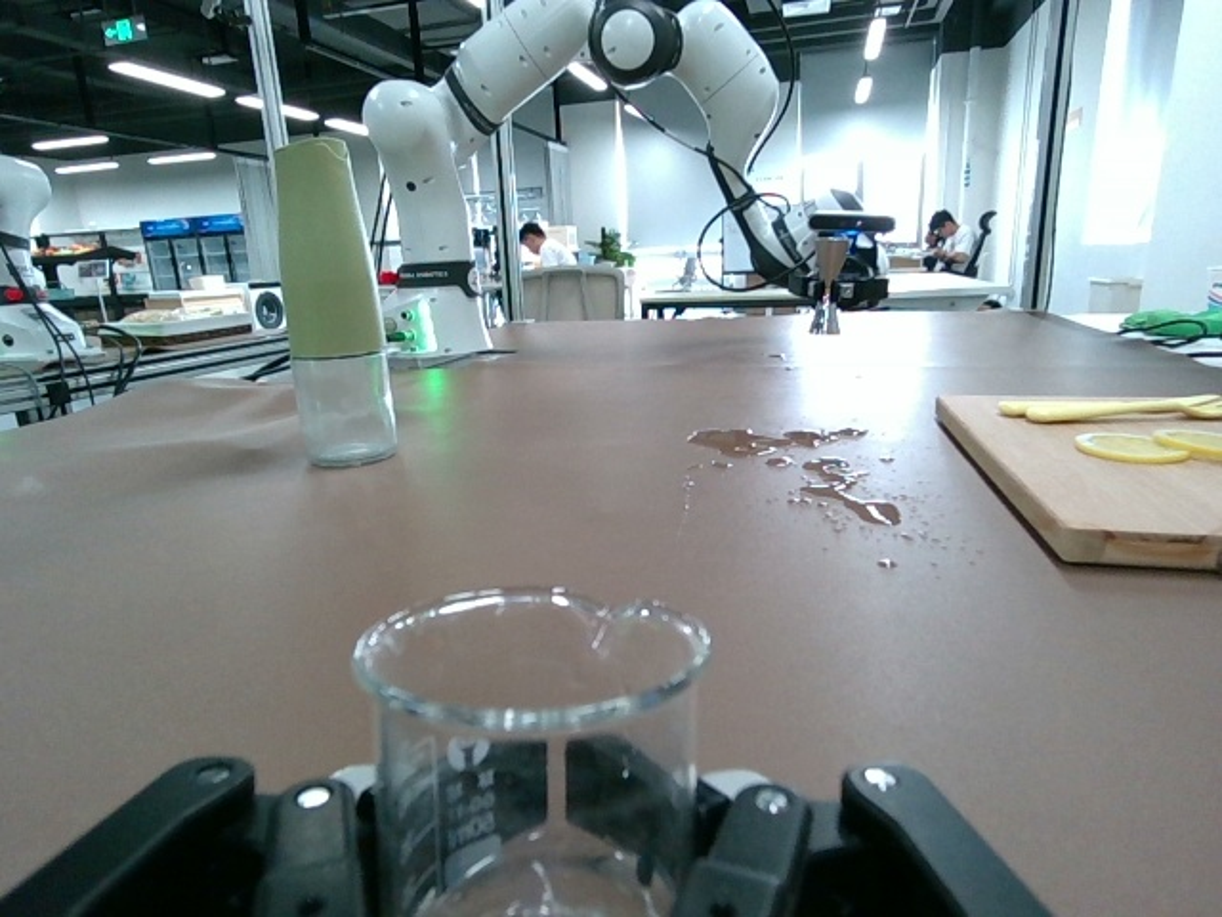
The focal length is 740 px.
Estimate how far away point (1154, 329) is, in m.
1.139
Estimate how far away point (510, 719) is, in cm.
10.2
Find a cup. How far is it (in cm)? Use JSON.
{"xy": [527, 686], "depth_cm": 14.9}
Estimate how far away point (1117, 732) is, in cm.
21.9
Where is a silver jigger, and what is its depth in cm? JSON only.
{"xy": [829, 249], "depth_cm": 93.9}
